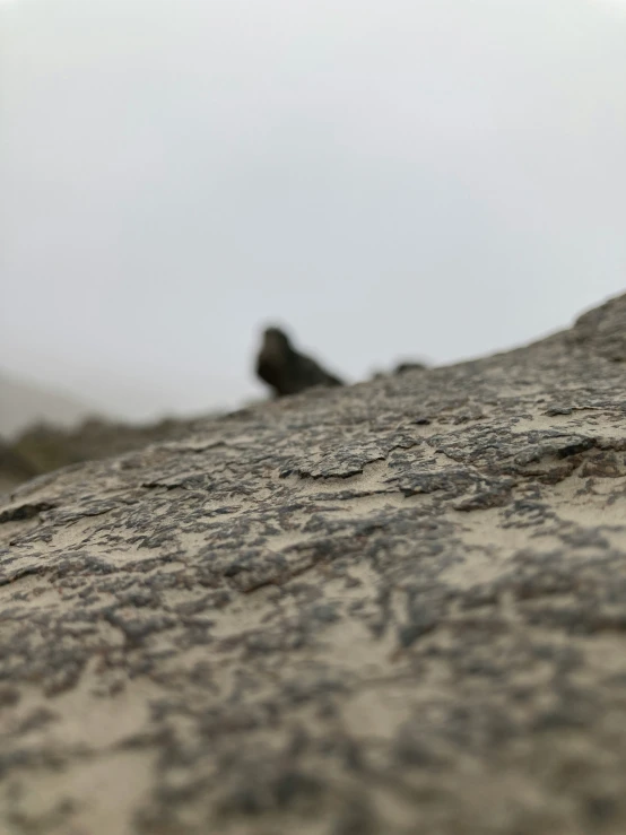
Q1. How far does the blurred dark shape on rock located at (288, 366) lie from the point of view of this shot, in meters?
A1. approx. 1.535 m

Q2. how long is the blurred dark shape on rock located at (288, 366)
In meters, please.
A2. approx. 0.180 m

